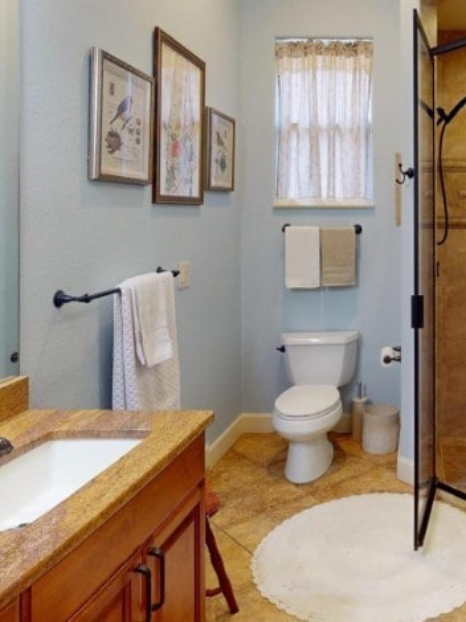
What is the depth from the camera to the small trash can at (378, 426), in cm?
348.3
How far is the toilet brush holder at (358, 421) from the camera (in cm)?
370.5
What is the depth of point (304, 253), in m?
3.654
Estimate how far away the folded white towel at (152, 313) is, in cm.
219.1
